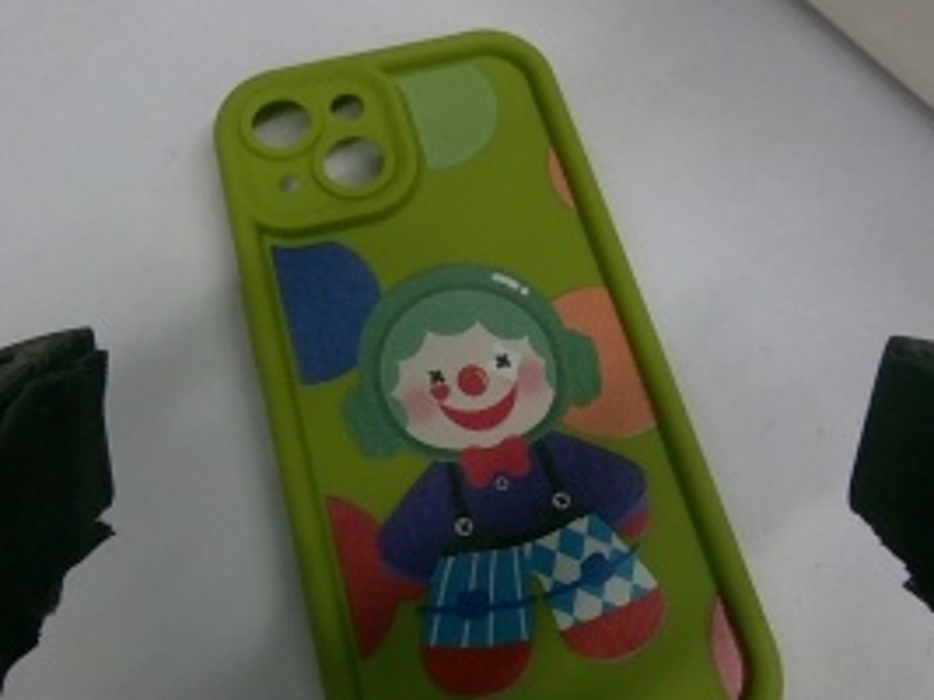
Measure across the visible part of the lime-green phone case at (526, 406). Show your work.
True size: about 7.5 cm
Edges: (280, 457), (671, 377)
Size in the image = sqrt((671 - 280)^2 + (457 - 377)^2) = 399 px
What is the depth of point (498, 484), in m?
0.137
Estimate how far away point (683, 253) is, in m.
0.164
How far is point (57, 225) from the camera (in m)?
0.167
